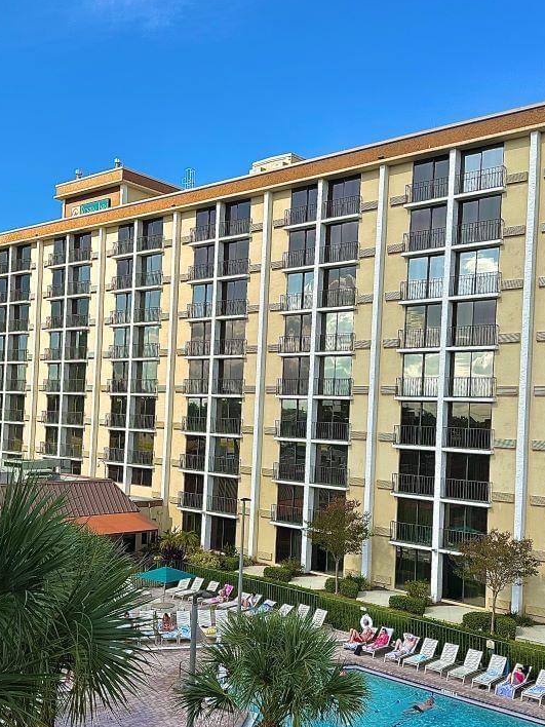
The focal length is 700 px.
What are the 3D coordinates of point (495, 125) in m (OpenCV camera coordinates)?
(10.18, -10.83, 33.05)

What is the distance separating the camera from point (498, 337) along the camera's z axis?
105 feet

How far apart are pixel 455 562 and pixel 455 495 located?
316 centimetres

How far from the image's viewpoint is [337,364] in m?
37.7

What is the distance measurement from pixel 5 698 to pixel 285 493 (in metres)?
31.9

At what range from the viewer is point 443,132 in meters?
34.6

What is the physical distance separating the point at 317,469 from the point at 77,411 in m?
21.2

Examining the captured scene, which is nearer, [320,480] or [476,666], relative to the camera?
[476,666]

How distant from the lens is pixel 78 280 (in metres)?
51.5

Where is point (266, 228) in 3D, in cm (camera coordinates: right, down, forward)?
(-37, -776, 4101)

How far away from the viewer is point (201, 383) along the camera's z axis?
43.6 metres

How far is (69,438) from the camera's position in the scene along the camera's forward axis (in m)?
51.0

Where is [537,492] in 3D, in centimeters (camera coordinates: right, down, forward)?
(1158, 565, 3050)

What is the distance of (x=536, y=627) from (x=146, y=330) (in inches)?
1180

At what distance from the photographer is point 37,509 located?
8.98m

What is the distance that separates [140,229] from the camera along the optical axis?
158ft

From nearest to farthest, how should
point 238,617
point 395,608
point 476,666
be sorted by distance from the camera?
1. point 238,617
2. point 476,666
3. point 395,608

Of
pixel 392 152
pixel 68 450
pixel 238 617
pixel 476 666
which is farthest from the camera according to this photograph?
pixel 68 450

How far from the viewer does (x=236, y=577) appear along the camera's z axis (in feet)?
109

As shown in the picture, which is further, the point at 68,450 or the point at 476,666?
the point at 68,450

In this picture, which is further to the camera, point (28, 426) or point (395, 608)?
point (28, 426)

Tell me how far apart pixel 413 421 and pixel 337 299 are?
8.02 metres

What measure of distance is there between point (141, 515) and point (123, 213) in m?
21.1
